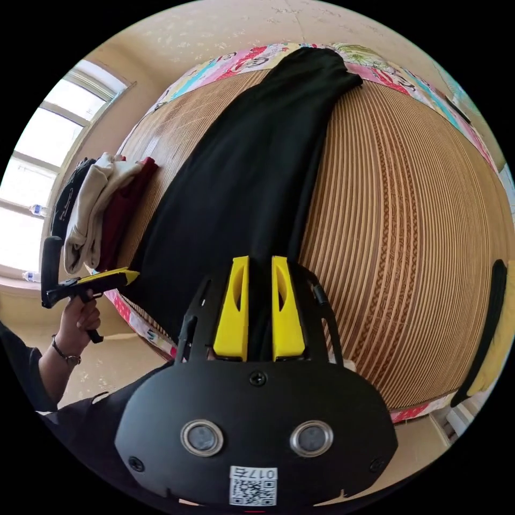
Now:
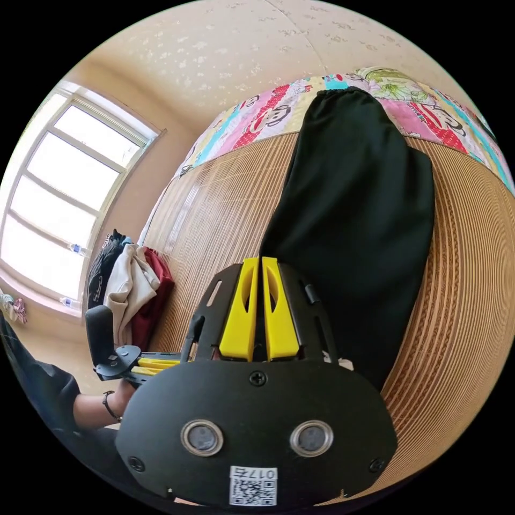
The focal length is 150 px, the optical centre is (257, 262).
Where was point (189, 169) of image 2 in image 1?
[163, 104]
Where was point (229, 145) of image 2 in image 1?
[210, 80]
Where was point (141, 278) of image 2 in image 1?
[123, 164]
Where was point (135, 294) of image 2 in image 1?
[117, 174]
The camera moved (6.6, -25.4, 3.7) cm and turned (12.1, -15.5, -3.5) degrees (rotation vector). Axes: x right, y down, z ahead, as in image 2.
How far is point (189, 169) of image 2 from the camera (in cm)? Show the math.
Same point in image 1: (163, 104)
Lens distortion: too large to triangulate
Depth ~ 66.1 cm
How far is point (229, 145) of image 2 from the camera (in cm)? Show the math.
Same point in image 1: (210, 80)
Lens distortion: too large to triangulate
Depth ~ 49.6 cm
